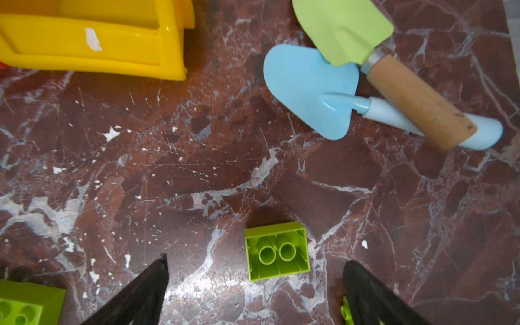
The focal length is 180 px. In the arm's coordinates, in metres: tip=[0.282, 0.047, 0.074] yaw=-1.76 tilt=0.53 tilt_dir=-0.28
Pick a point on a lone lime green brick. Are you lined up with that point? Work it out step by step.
Lone lime green brick: pixel (277, 251)
Spot straight below the gripper: (247, 236)
Gap right in the picture ≈ 0.024 m
Gap up in the picture ≈ -0.016 m
Picture right, in the arm's axes = (cos(yaw), sin(yaw)) = (cos(-1.76), sin(-1.76)) = (-0.188, -0.982)
Picture up, in the arm's axes = (-sin(yaw), cos(yaw)) = (0.982, -0.188)
Move = gap right × picture right + gap up × picture up = 0.024 × (-0.188, -0.982) + (-0.016) × (0.982, -0.188) = (-0.020, -0.021) m
New position = tip + move = (0.282, 0.047) + (-0.020, -0.021) = (0.262, 0.026) m
Length of the move = √((-0.020)² + (-0.021)²) = 0.029 m
Lined up (within 0.02 m)? 0.029 ≥ 0.02, so no
